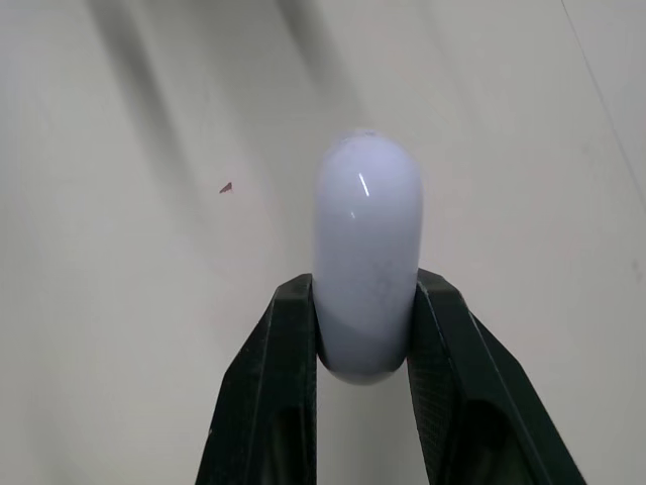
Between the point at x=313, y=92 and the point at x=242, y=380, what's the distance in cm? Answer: The segment joining the point at x=313, y=92 and the point at x=242, y=380 has a length of 16.4 cm.
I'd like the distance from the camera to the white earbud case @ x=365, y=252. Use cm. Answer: Measured from the camera, the white earbud case @ x=365, y=252 is 7.1 cm away.
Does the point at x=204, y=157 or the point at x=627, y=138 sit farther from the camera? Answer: In terms of distance to the camera, between the point at x=204, y=157 and the point at x=627, y=138 the larger belongs to the point at x=627, y=138.
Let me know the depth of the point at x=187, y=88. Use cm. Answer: Seen from the camera, the point at x=187, y=88 lies at a depth of 18.6 cm.
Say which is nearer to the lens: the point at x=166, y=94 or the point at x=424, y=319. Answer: Of the point at x=166, y=94 and the point at x=424, y=319, the one in front from the camera's view is the point at x=424, y=319.
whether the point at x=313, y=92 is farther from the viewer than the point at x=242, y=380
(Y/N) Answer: Y
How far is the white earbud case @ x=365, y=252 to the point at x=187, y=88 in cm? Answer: The segment joining the white earbud case @ x=365, y=252 and the point at x=187, y=88 has a length of 15.5 cm.
